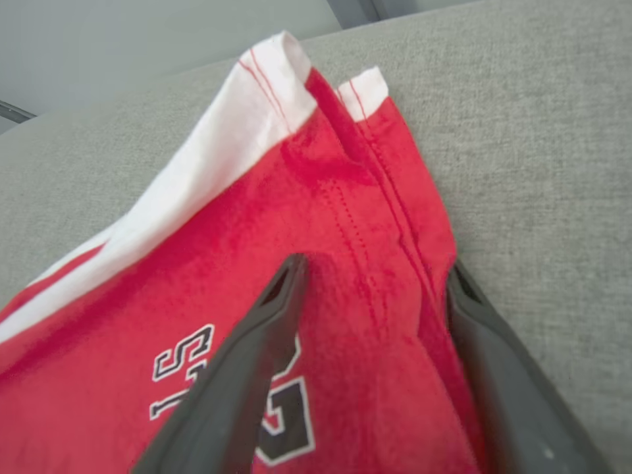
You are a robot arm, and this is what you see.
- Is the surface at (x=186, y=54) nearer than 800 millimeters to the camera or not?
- Yes
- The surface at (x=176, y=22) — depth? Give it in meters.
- 0.538 meters
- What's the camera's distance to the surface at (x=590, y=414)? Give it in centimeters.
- 6.6 centimeters
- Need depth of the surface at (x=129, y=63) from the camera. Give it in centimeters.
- 68.3 centimeters
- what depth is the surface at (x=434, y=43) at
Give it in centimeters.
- 11.9 centimeters
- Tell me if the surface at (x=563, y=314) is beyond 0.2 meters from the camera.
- No
